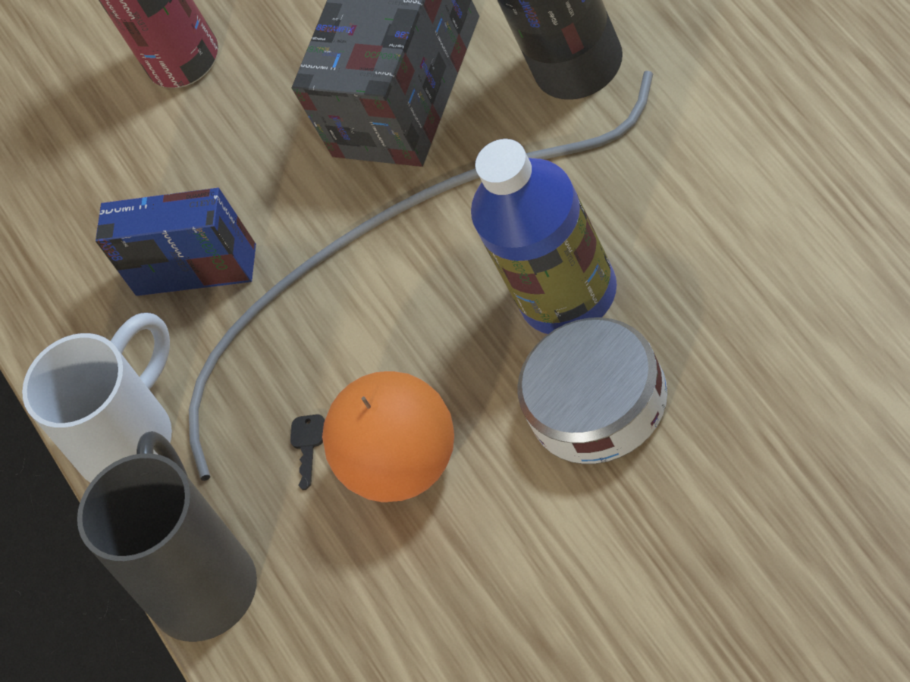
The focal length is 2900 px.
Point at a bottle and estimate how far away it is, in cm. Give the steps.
Position in the image: (540, 238)
Opposite edges: (490, 256), (585, 211)
Size in the image = sqrt((585 - 490)^2 + (256 - 211)^2) = 105 px
Actual size ≈ 6.2 cm
Distance = focal length * actual size / size in the image = 2900 * 6.2 / 105 = 171.2 cm
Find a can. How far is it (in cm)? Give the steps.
Position in the image: (592, 390)
Opposite edges: (560, 326), (624, 454)
Size in the image = sqrt((624 - 560)^2 + (454 - 326)^2) = 143 px
Actual size ≈ 8.8 cm
Distance = focal length * actual size / size in the image = 2900 * 8.8 / 143 = 178.5 cm
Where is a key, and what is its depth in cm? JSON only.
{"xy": [306, 443], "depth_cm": 178.0}
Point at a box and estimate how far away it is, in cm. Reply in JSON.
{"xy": [383, 75], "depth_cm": 181.3}
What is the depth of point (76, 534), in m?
2.662
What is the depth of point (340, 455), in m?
1.699
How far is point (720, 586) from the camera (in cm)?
164.7
